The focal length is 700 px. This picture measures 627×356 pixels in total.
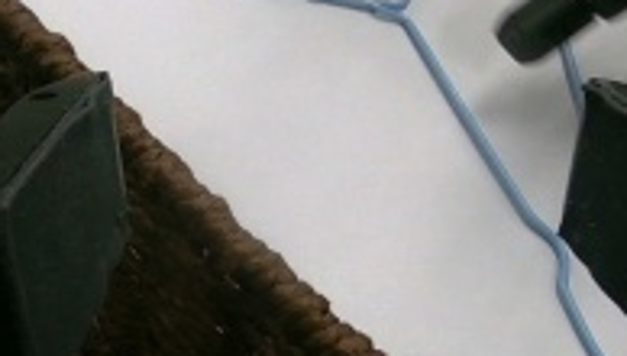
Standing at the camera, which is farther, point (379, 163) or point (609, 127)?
point (379, 163)

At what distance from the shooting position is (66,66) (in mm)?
147

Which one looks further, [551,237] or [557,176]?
[557,176]

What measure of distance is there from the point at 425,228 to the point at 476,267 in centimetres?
2.7

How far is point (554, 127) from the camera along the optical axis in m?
0.363

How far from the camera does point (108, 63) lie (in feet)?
0.991

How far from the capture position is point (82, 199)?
9.6 centimetres

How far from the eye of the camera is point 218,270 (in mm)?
140

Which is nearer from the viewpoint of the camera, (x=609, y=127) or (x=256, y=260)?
(x=609, y=127)

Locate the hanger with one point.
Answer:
(463,108)

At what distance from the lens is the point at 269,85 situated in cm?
32.2

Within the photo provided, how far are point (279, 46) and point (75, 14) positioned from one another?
9.4cm

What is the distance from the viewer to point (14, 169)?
0.080 meters

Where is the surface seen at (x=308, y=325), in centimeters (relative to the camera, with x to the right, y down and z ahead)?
(-0.1, 2.7, 12.8)

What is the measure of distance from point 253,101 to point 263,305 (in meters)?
0.190

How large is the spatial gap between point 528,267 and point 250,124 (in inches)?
5.35

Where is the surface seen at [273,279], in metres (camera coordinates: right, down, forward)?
(-0.008, 0.019, 0.131)

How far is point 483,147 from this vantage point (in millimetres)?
337
